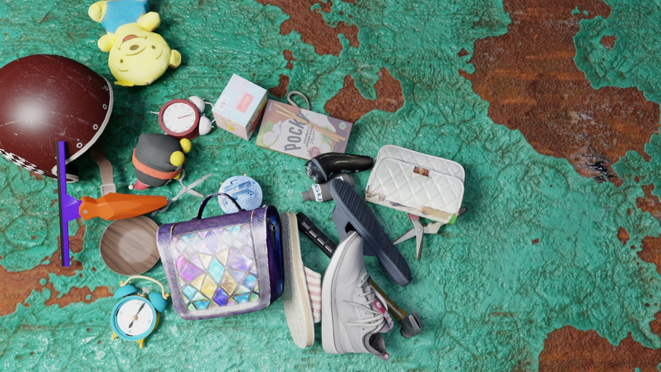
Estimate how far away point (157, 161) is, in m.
0.90
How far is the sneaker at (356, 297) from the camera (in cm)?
86.4
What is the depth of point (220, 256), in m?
0.82
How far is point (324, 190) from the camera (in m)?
0.97
